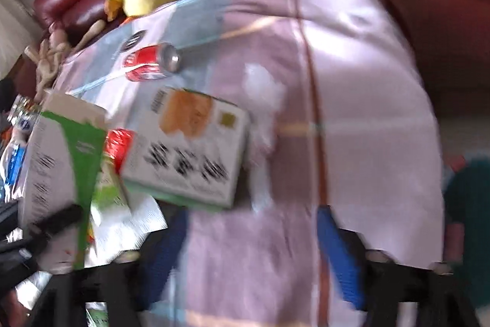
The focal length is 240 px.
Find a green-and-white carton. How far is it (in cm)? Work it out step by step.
Pixel: (190, 152)
Edges: (134, 133), (242, 162)
Size in pixels = √((242 − 134)² + (162 − 133)²) = 112 px
True size ≈ 9.8 cm
Depth = focal length × true size ÷ size in pixels = 240 × 9.8 ÷ 112 = 21.0 cm
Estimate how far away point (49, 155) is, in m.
0.134
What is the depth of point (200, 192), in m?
0.189
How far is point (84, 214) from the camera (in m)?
0.162
